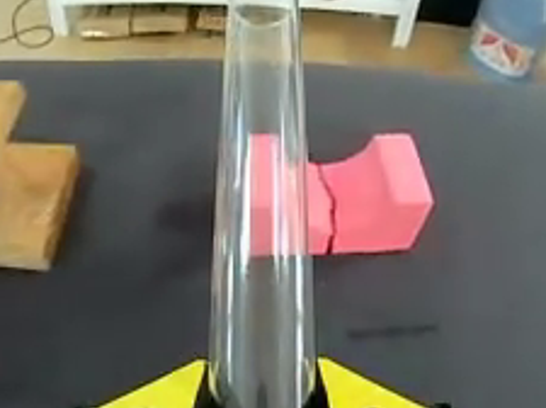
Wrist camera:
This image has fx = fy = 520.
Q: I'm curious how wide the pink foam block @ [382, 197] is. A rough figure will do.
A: 0.04 metres or so.
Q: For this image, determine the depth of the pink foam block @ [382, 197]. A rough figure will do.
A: It's roughly 0.22 metres from the lens.
